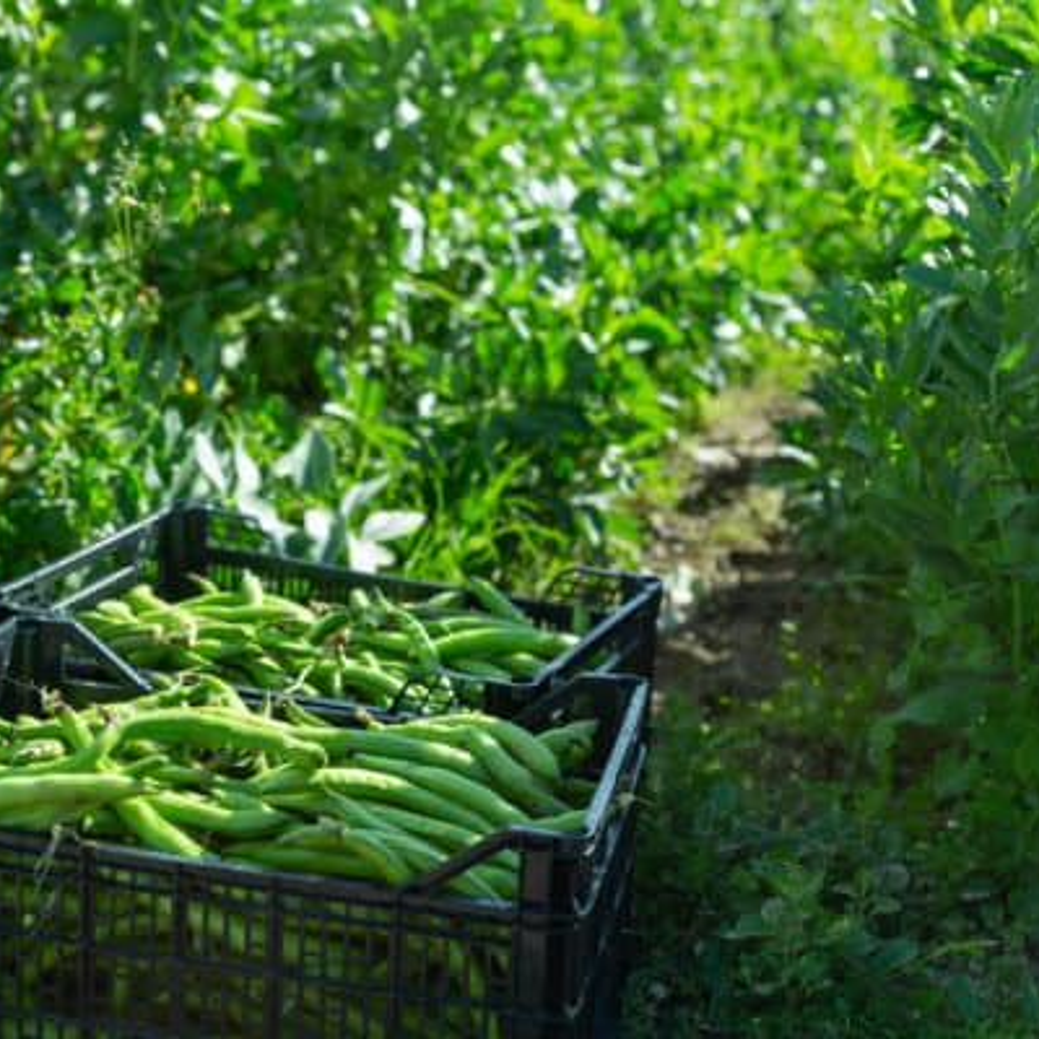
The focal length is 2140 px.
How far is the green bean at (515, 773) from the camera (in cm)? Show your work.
Edges: (472, 730), (558, 811)
Actual span ~ 17.3 cm
Span in the image = sqrt((558 - 472)**2 + (811 - 730)**2) = 118 px
Distance = focal length * actual span / span in the image = 2140 * 17.3 / 118 = 313.7 cm
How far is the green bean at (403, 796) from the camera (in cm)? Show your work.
Edges: (311, 780), (494, 825)
Actual span ~ 26.3 cm
Span in the image = sqrt((494 - 311)**2 + (825 - 780)**2) = 188 px
Distance = focal length * actual span / span in the image = 2140 * 26.3 / 188 = 299.4 cm
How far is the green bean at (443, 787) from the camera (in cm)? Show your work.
Edges: (362, 753), (523, 824)
Actual span ~ 25.0 cm
Span in the image = sqrt((523 - 362)**2 + (824 - 753)**2) = 176 px
Distance = focal length * actual span / span in the image = 2140 * 25.0 / 176 = 304.0 cm
